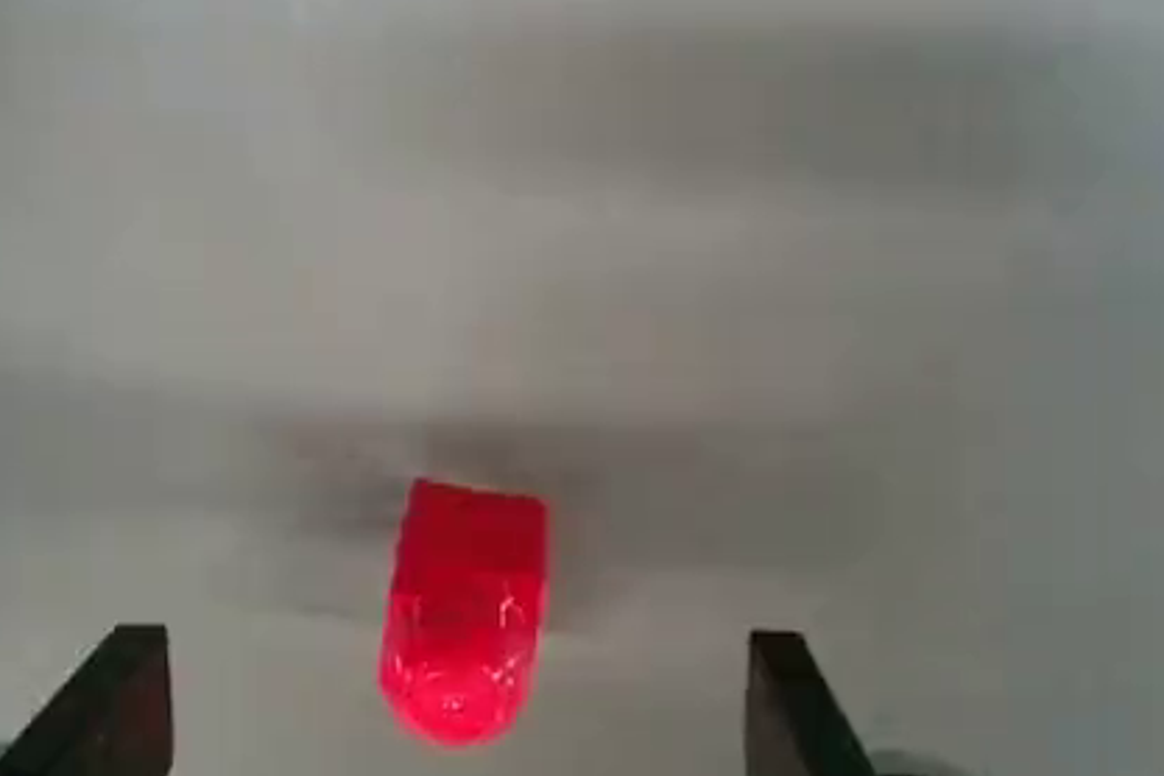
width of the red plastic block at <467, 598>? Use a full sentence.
The width across the red plastic block at <467, 598> works out to 1.1 inches.
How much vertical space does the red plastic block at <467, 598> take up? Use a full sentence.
In this pose, the height of the red plastic block at <467, 598> is 2.1 inches.
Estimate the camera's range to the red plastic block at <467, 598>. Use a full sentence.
The camera is separated from the red plastic block at <467, 598> by 7.9 inches.
